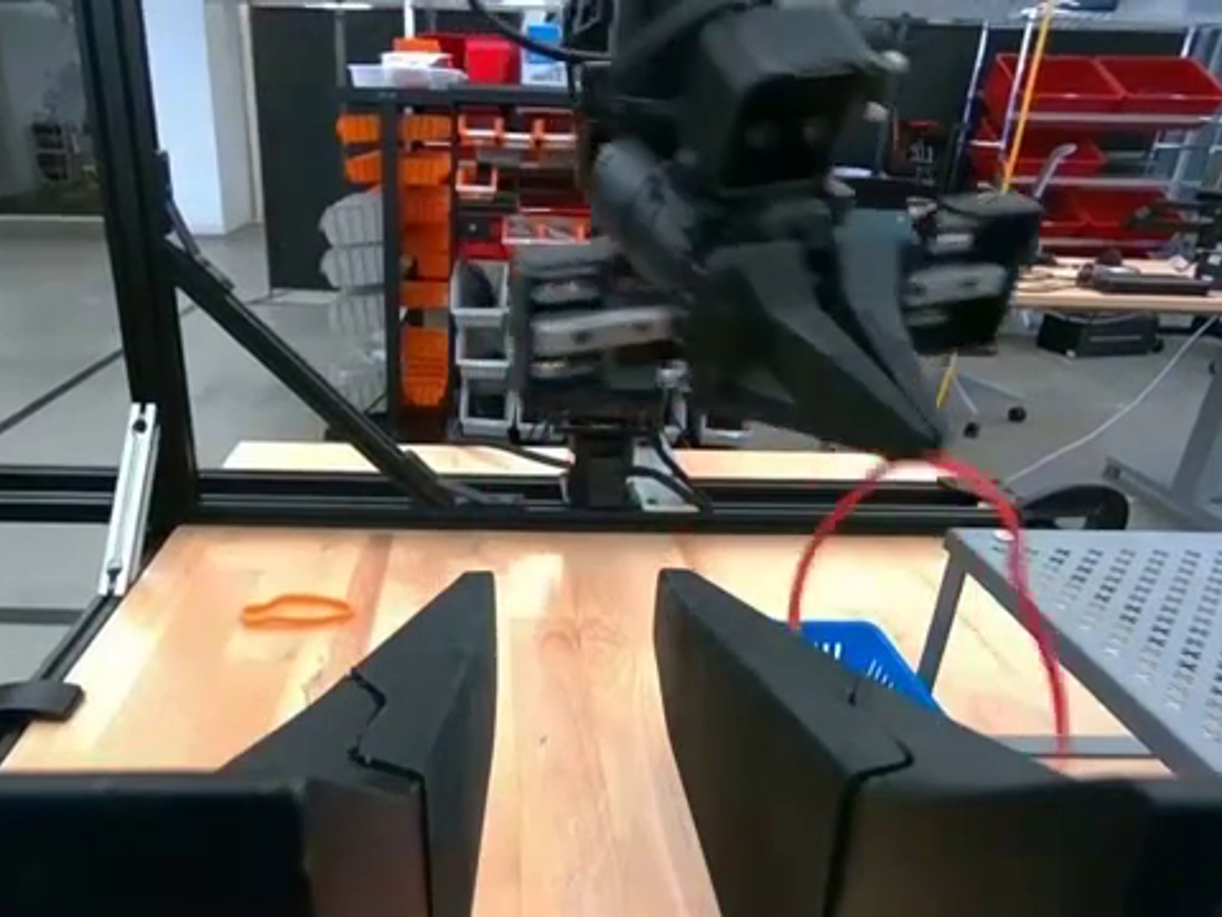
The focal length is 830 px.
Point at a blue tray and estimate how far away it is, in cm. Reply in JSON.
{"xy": [854, 640], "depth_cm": 47.8}
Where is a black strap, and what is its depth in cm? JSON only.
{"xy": [16, 701], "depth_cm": 47.5}
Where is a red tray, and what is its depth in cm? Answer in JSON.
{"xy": [1169, 87], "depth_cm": 386.0}
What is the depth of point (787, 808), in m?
0.068
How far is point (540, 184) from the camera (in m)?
2.298
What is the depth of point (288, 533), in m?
0.688
